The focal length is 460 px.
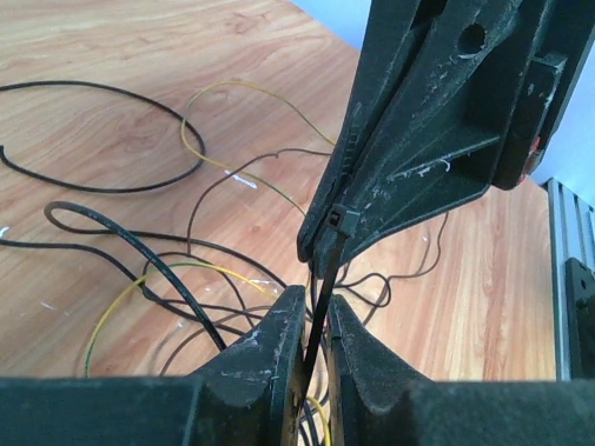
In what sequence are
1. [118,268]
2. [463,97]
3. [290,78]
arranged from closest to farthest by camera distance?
1. [463,97]
2. [118,268]
3. [290,78]

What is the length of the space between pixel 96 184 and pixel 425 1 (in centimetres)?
21.8

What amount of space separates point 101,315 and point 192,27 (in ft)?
1.095

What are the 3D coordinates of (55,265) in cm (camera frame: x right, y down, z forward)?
(-12.1, 2.1, 23.3)

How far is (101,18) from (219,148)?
163mm

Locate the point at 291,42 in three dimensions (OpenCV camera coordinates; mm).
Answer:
(-7, -211, 548)

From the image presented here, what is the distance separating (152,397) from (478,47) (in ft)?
0.412

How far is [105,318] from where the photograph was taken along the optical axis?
22.6cm

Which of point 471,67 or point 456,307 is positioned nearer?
point 471,67

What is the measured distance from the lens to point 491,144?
0.162 metres

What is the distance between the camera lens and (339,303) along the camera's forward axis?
127mm

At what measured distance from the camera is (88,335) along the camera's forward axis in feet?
0.710

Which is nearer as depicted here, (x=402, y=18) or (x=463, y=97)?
(x=402, y=18)

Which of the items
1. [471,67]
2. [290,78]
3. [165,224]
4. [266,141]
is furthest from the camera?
[290,78]

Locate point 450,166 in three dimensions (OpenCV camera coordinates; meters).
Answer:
(0.059, -0.022, 0.175)

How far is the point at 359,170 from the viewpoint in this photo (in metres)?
0.139

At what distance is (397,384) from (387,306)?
0.839 feet

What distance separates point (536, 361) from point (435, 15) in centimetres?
32.7

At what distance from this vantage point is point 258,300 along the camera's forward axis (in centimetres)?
27.6

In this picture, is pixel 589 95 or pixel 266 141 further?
pixel 589 95

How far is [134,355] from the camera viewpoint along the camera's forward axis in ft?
0.721

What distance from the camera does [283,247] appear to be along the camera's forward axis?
31.5 centimetres

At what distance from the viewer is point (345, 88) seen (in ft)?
1.758
